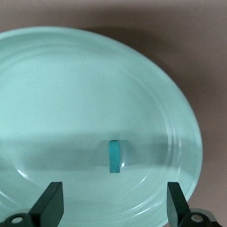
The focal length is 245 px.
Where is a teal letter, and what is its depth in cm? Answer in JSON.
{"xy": [116, 156], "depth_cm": 19.2}
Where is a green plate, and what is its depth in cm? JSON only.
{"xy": [21, 104], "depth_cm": 18.3}
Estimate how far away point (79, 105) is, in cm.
18.3
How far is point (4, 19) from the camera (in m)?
0.163
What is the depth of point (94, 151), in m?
0.200
